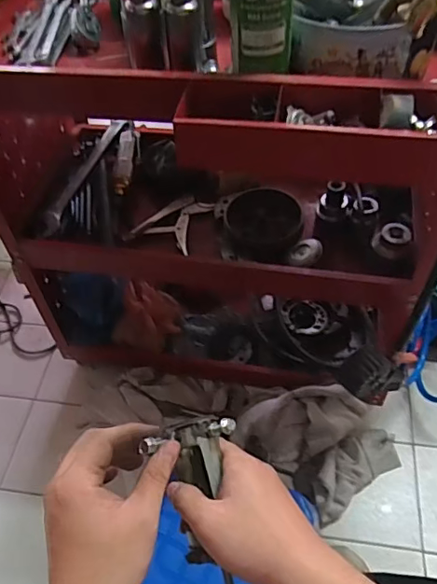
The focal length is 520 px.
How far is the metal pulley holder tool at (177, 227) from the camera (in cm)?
93.7
